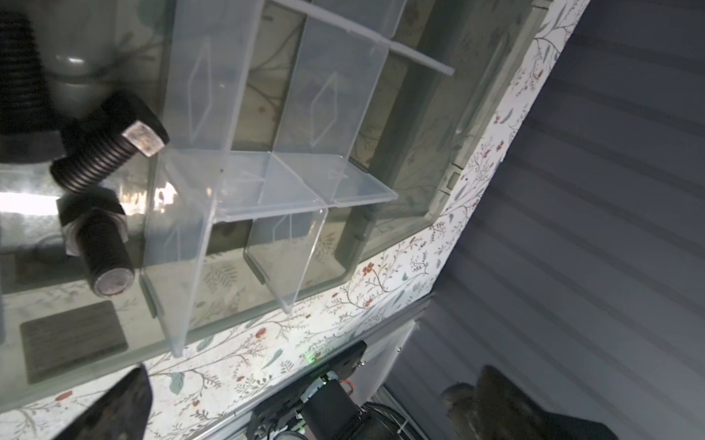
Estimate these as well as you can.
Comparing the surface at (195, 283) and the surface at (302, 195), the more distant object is the surface at (302, 195).
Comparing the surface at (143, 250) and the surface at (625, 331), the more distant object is the surface at (625, 331).
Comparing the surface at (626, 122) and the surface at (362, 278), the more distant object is the surface at (626, 122).
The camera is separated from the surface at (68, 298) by 0.142 meters.
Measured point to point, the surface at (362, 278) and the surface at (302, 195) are 0.249 meters apart.
